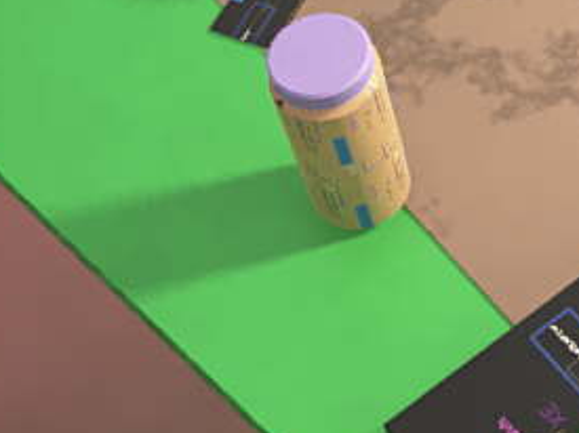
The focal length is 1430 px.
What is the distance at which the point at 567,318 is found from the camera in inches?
31.64

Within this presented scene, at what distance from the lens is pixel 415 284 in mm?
921

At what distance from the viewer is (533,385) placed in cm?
78.8

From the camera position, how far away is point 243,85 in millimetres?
1032
